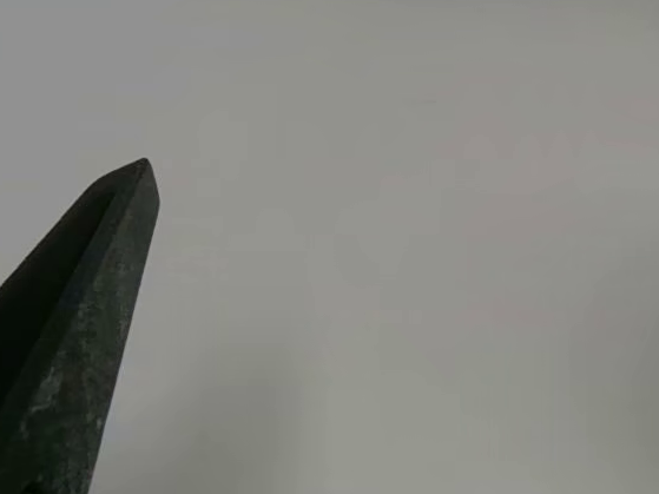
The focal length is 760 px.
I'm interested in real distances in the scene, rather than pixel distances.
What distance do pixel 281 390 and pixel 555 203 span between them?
150 millimetres

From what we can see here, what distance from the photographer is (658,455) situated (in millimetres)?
289

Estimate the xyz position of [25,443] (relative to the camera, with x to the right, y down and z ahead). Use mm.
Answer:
(-29, 19, 77)

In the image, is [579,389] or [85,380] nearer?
[85,380]

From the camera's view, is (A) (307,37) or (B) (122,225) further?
(A) (307,37)

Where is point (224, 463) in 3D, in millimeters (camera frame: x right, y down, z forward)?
(-38, 80, 289)

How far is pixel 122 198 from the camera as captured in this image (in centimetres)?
11.0

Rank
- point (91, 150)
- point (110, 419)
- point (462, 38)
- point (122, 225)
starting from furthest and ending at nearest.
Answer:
1. point (462, 38)
2. point (91, 150)
3. point (110, 419)
4. point (122, 225)

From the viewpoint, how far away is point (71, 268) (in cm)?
9.7

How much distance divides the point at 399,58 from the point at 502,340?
15.8 cm

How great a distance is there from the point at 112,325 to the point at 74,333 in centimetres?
1.5

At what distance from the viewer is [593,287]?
32.3 cm

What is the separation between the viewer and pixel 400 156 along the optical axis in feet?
1.168

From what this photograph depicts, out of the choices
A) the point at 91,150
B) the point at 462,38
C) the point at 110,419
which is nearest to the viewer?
the point at 110,419

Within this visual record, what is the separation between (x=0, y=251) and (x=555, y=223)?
24.2 centimetres

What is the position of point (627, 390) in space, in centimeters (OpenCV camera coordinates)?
(12.0, 5.7, 30.1)

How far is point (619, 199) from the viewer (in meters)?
0.344

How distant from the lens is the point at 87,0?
40.5cm

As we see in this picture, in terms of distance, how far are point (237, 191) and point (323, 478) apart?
132 mm

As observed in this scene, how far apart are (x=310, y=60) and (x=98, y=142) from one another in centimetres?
11.2

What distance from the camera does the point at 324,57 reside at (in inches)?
15.21

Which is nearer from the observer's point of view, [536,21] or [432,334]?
[432,334]

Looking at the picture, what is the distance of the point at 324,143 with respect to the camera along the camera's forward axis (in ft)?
1.179
